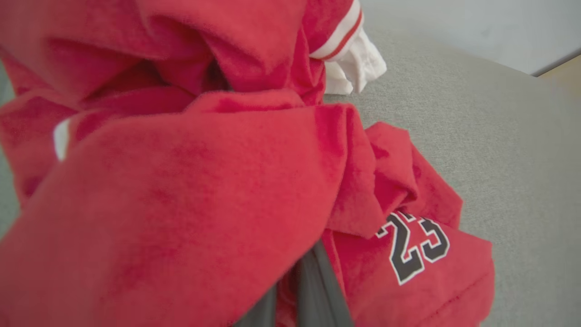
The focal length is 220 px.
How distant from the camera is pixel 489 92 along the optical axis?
203mm

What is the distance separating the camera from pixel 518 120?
0.663 ft

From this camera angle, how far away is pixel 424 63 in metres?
0.193

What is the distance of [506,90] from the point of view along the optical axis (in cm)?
21.3

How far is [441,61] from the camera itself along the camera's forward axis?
20.1 cm
